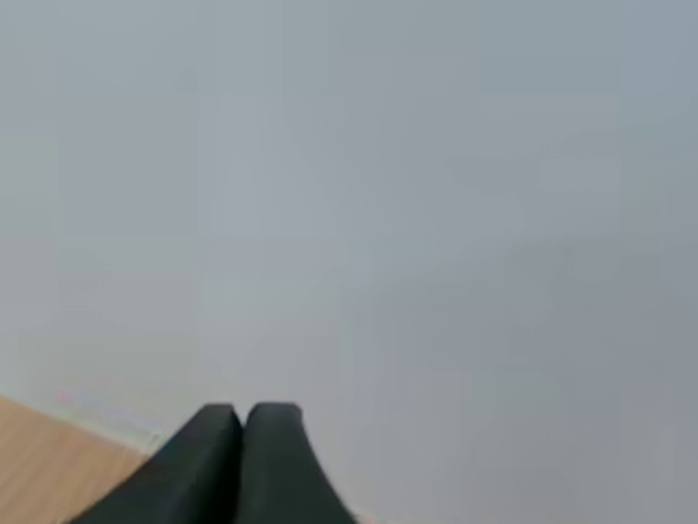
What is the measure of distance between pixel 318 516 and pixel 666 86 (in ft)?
0.577

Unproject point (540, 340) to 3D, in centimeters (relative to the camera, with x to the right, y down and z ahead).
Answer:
(6.6, 2.7, 29.8)

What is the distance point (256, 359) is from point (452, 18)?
0.192m

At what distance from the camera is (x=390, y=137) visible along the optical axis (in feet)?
0.876

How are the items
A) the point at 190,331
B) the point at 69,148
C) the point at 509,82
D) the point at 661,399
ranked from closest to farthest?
the point at 509,82
the point at 661,399
the point at 69,148
the point at 190,331

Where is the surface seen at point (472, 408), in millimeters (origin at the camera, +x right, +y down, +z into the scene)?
(48, 57, 336)

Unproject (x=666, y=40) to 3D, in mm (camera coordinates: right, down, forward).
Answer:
(80, -56, 211)

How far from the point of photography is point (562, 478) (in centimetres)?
34.0

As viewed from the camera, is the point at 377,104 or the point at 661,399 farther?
the point at 661,399

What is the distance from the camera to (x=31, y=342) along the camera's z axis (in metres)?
0.445

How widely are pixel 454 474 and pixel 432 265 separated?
0.375 ft

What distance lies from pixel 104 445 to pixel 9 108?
7.15 inches

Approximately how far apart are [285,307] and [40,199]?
0.389ft

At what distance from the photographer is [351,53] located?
9.95 inches

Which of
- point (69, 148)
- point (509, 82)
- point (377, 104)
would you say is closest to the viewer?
point (509, 82)

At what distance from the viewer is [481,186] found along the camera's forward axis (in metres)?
0.264

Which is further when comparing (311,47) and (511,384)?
(511,384)

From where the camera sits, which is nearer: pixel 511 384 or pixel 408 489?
pixel 511 384

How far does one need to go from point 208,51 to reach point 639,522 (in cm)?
24.2

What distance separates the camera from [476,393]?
32.9 centimetres

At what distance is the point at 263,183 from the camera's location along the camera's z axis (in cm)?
30.4

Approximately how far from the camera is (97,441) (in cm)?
43.5

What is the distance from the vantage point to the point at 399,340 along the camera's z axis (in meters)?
0.328
